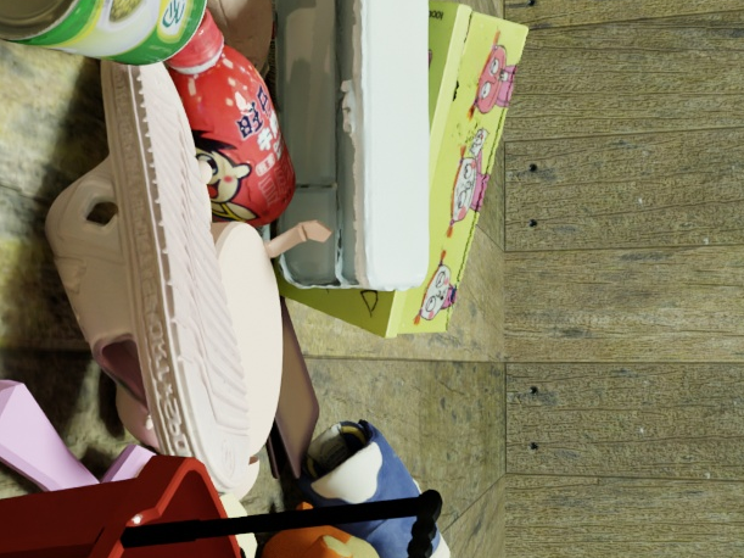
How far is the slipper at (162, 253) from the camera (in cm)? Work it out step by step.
Edges: (134, 66), (219, 492)
Real span parallel to the image plane ≈ 20.2 cm
Span in the image = √((219 − 134)² + (492 − 66)²) = 434 px
Focal length ≈ 1120 px
Depth = focal length × real span ÷ span in the image = 1120 × 20.2 ÷ 434 = 52.1 cm
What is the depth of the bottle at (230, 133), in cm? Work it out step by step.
Edges: (205, 14), (269, 223)
Real span parallel to the image plane ≈ 12.3 cm
Span in the image = √((269 − 205)² + (223 − 14)²) = 219 px
Depth = focal length × real span ÷ span in the image = 1120 × 12.3 ÷ 219 = 62.9 cm
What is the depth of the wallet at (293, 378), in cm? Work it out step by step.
Edges: (288, 310), (274, 477)
Real span parallel to the image plane ≈ 12.4 cm
Span in the image = √((288 − 274)² + (477 − 310)²) = 168 px
Depth = focal length × real span ÷ span in the image = 1120 × 12.4 ÷ 168 = 82.7 cm
